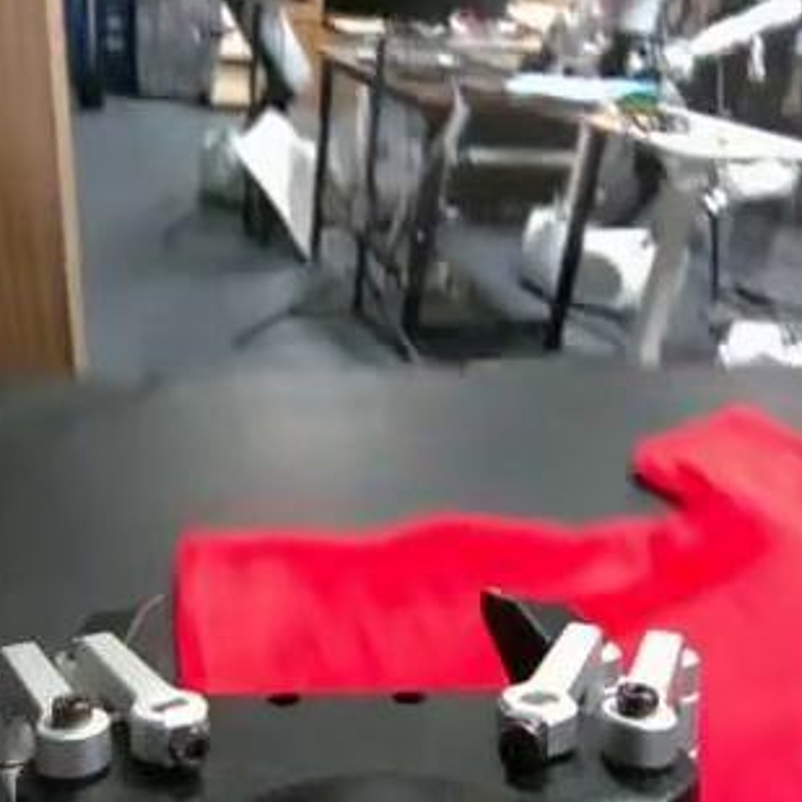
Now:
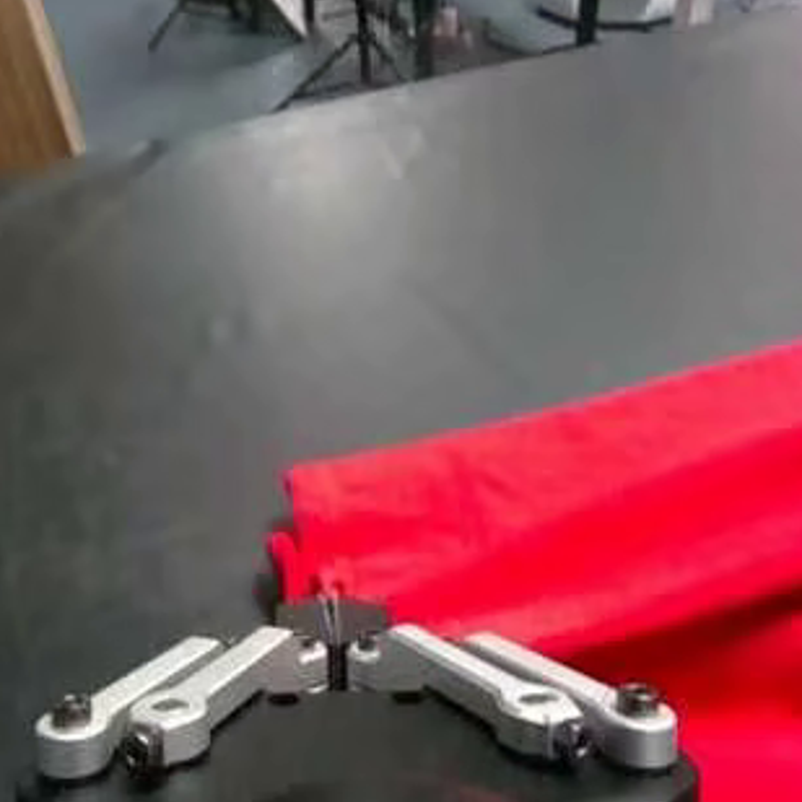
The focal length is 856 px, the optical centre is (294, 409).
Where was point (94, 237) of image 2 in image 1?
[78, 454]
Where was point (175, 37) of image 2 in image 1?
[188, 234]
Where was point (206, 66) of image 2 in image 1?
[212, 267]
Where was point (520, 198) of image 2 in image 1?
[458, 495]
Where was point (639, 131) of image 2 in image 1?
[571, 452]
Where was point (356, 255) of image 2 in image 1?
[307, 521]
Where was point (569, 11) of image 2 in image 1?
[547, 286]
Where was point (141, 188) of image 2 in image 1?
[130, 415]
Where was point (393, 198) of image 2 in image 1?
[349, 472]
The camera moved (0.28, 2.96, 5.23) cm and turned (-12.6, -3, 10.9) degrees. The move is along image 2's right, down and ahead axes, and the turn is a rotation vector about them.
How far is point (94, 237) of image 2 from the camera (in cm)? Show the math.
Same point in image 1: (78, 454)
Lens distortion: small
Without the rotation = (78, 454) rotated by (12.6, 3, -10.9) degrees = (118, 302)
Shift in y = 302 − 237 = 65 px
Pixels from centre = 302 − 409 = -107 px
Depth = (focal length × move down − pixels from centre × move ahead) ÷ shift = (856 × 2.96 − (-107) × 5.23) ÷ 65 = (2533.76 − (-559.61)) ÷ 65 = 3093.37 ÷ 65 = 47.6 cm
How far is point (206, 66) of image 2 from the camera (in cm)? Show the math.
Same point in image 1: (212, 267)
Lens distortion: small
Without the rotation = (212, 267) rotated by (12.6, 3, -10.9) degrees = (208, 81)
Shift in y = 81 − 66 = 15 px
Pixels from centre = 81 − 409 = -328 px
Depth = (focal length × move down − pixels from centre × move ahead) ÷ shift = (856 × 2.96 − (-328) × 5.23) ÷ 15 = (2533.76 − (-1715.44)) ÷ 15 = 4249.2 ÷ 15 = 283.3 cm
